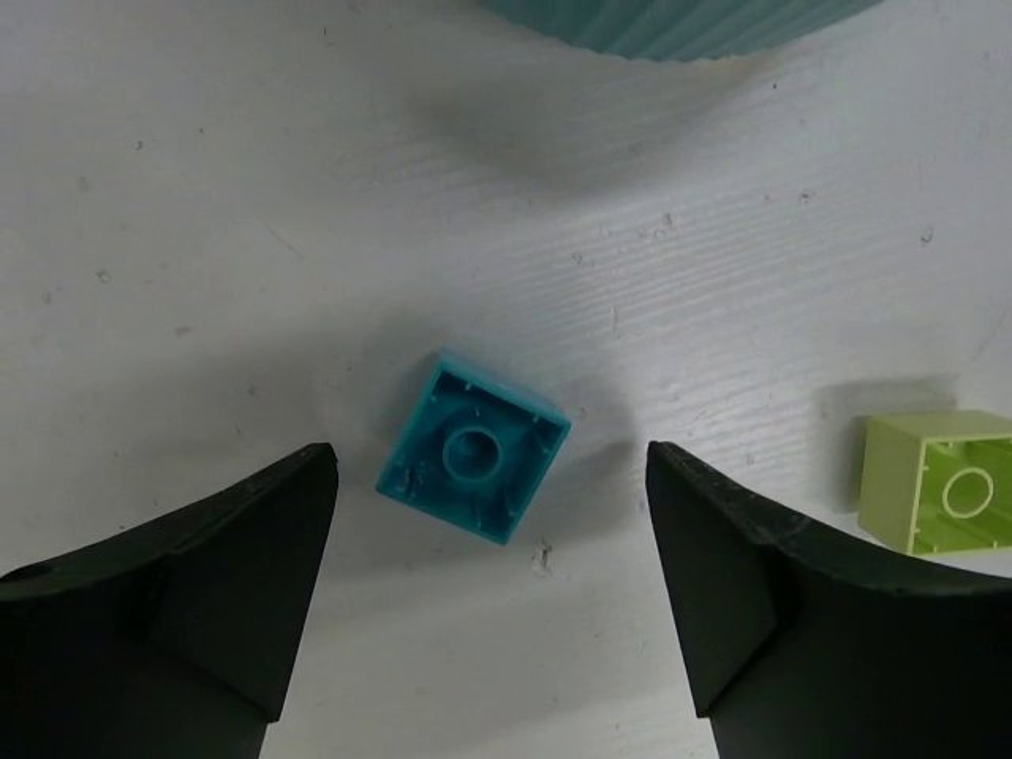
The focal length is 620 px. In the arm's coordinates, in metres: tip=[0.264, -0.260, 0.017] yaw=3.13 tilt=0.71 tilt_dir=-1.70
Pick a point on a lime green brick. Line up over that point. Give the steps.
Lime green brick: at (936, 475)
Going straight down, the gripper lands at: (486, 455)
Gap right in the picture ≈ 0.110 m
Gap up in the picture ≈ -0.006 m
Picture right, in the arm's axes = (cos(yaw), sin(yaw)) = (cos(3.13), sin(3.13)) = (-1.000, 0.012)
Picture up, in the arm's axes = (-sin(yaw), cos(yaw)) = (-0.012, -1.000)
Move = gap right × picture right + gap up × picture up = 0.110 × (-1.000, 0.012) + (-0.006) × (-0.012, -1.000) = (-0.110, 0.007) m
New position = tip + move = (0.264, -0.260) + (-0.110, 0.007) = (0.154, -0.253) m
Distance to move = √((-0.110)² + 0.007²) = 0.110 m
Lined up before moving (within 0.02 m)? 0.110 ≥ 0.02, so no
